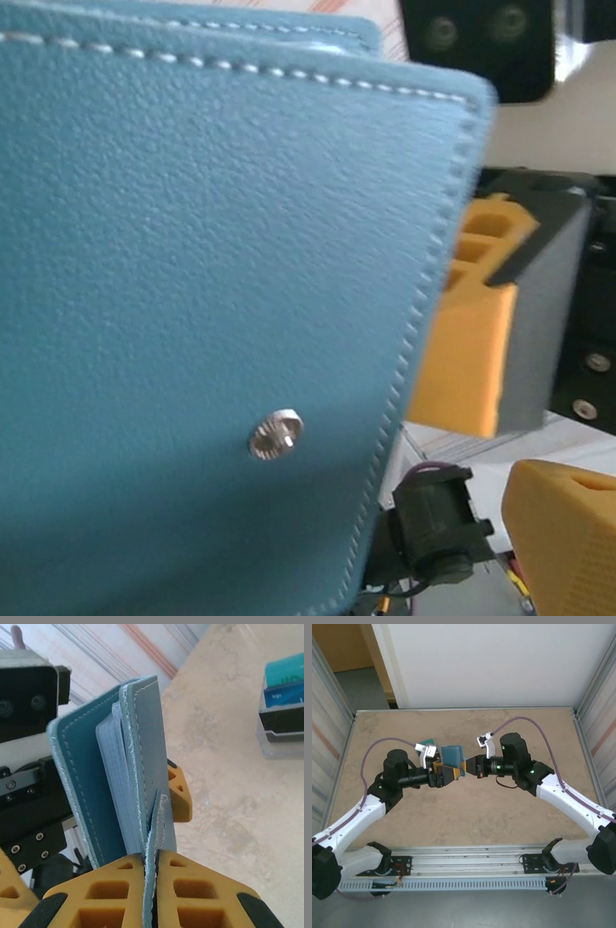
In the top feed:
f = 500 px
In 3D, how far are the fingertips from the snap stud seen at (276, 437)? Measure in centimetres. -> Approx. 2.7 cm
